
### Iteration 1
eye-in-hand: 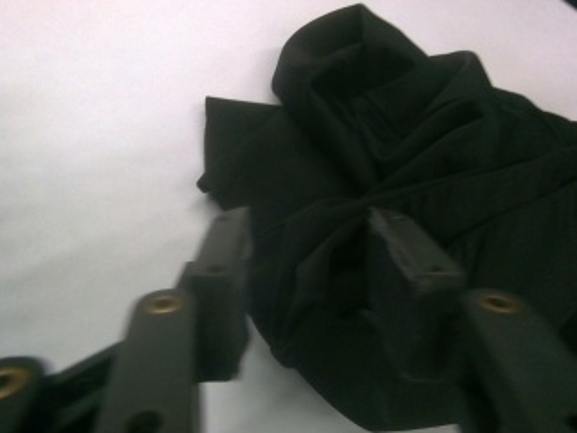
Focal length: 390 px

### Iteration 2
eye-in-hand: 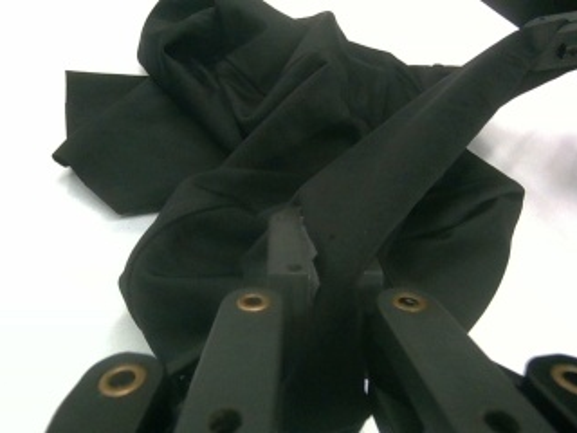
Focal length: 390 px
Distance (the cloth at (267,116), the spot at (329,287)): 13.2 centimetres

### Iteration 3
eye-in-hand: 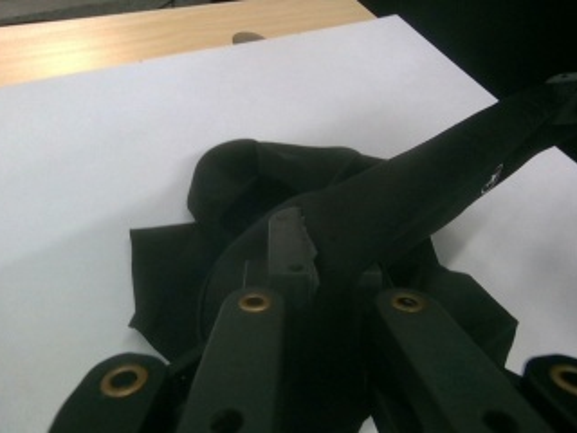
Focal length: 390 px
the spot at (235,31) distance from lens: 45.5 centimetres
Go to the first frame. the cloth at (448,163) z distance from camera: 18.5 centimetres

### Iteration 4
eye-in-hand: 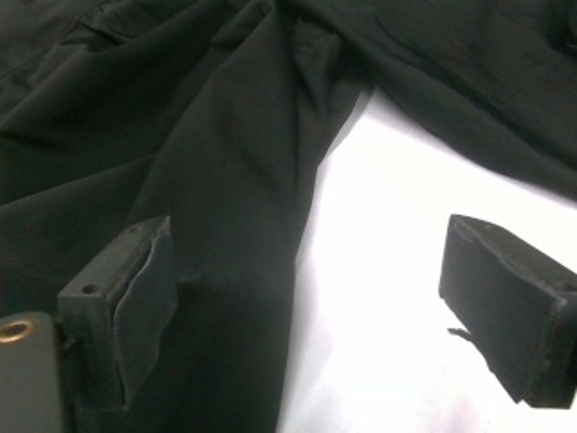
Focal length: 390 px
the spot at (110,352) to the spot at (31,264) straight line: 6.8 centimetres
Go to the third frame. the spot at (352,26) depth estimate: 50.9 centimetres

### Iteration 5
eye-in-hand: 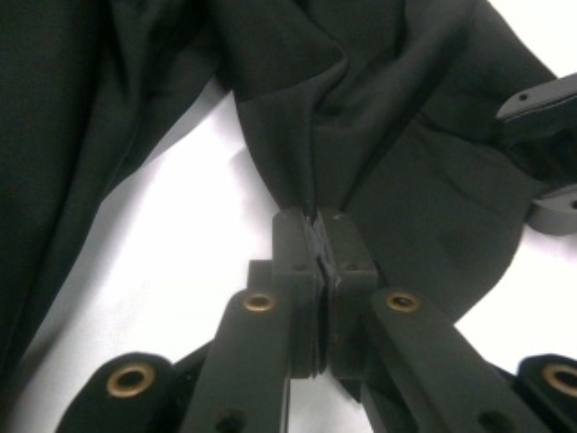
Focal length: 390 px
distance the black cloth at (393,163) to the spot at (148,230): 8.4 centimetres
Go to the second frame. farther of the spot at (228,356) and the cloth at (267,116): the cloth at (267,116)
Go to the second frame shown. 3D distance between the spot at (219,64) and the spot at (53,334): 15.2 centimetres

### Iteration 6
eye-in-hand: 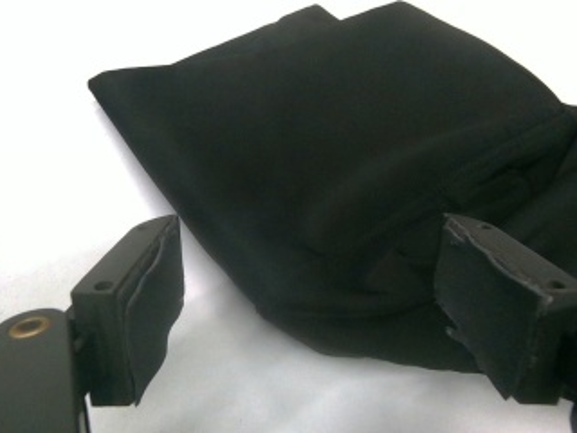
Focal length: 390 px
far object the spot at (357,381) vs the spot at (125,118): the spot at (125,118)
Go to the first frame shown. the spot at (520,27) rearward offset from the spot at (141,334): 34.0 centimetres
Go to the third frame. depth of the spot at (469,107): 48.4 centimetres
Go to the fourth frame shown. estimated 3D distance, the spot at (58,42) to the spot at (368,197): 16.8 centimetres
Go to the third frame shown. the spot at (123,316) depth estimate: 22.2 centimetres
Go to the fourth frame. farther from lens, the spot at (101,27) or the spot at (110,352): the spot at (101,27)
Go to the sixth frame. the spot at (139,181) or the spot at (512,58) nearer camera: the spot at (139,181)
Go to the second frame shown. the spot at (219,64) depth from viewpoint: 21.0 centimetres
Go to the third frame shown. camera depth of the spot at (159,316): 21.4 centimetres
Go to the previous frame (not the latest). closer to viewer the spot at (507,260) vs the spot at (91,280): the spot at (91,280)
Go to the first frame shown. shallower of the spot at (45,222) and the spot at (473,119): the spot at (45,222)
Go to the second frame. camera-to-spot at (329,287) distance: 8.8 centimetres
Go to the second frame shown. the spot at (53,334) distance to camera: 14.1 centimetres
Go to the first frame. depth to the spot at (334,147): 19.7 centimetres
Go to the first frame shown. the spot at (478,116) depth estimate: 18.7 centimetres
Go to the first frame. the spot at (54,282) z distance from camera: 14.6 centimetres
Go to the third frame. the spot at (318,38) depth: 46.6 centimetres
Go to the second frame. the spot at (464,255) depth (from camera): 20.5 centimetres
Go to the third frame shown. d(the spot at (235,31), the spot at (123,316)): 36.2 centimetres
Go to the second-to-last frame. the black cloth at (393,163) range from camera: 13.7 centimetres
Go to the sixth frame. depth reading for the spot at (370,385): 12.3 centimetres
